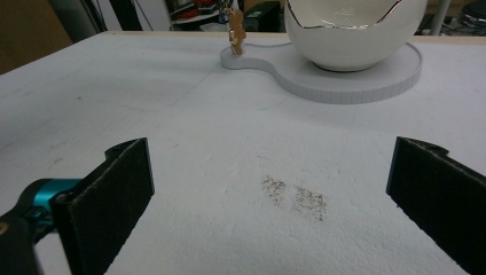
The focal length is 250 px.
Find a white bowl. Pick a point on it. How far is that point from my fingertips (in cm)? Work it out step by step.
Where the fingertips would meet: at (262, 151), depth ≈ 11.2 cm
White bowl: at (346, 32), depth ≈ 22.4 cm
Ahead = object depth − fingertip depth = 22.4 − 11.2 = 11.2 cm
Right of the fingertips ≈ 8.5 cm
Down from the fingertips ≈ -10.1 cm
Total distance = √(ahead² + right² + down²) = √(11.2² + 8.5² + (-10.1)²) = 17.3 cm
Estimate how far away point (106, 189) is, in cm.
6.7
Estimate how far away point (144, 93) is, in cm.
34.4
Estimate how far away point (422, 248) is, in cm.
14.1
